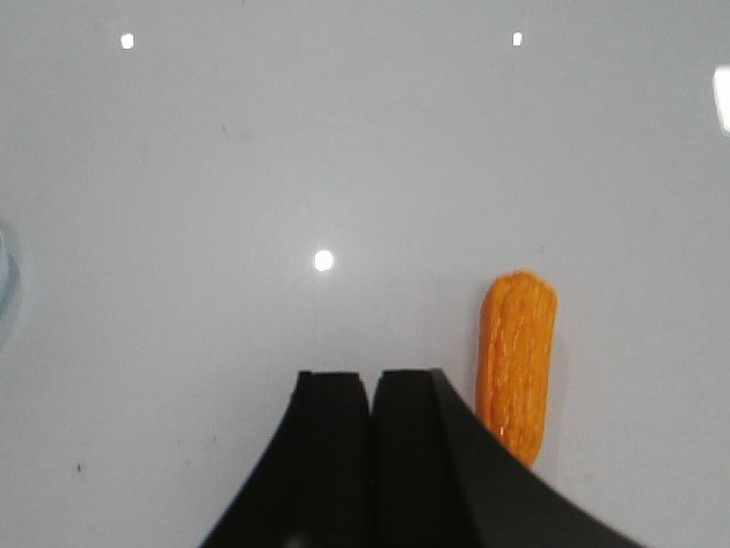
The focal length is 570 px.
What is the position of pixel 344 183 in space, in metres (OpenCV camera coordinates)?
(-0.017, -0.075, 0.471)

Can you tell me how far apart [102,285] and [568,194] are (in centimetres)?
36.6

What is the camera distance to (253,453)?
0.366 m

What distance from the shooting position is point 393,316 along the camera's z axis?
1.330 feet

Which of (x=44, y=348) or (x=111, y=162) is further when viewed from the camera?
(x=111, y=162)

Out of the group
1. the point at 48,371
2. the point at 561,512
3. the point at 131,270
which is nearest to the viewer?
the point at 561,512

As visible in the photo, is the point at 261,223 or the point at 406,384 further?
the point at 261,223

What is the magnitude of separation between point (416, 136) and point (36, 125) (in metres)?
0.357

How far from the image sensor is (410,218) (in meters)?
0.447

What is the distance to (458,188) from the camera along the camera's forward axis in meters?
0.459

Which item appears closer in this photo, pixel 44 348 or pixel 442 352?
pixel 442 352

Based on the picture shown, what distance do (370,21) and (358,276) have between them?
0.301 m

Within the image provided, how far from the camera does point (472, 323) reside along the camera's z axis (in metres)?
0.398

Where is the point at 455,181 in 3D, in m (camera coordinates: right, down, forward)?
(0.074, -0.075, 0.462)

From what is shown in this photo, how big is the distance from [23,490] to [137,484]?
0.074m

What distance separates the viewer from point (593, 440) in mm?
353

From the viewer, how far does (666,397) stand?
0.362m

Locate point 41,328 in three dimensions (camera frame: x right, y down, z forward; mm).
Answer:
(-238, 40, 424)

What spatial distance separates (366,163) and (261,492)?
16.42 inches

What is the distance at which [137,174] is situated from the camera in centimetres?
49.5

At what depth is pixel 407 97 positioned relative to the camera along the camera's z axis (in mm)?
516

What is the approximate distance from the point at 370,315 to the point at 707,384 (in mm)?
219

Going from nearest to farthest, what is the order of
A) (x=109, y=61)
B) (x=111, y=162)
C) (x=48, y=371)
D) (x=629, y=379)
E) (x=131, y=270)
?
(x=629, y=379), (x=48, y=371), (x=131, y=270), (x=111, y=162), (x=109, y=61)
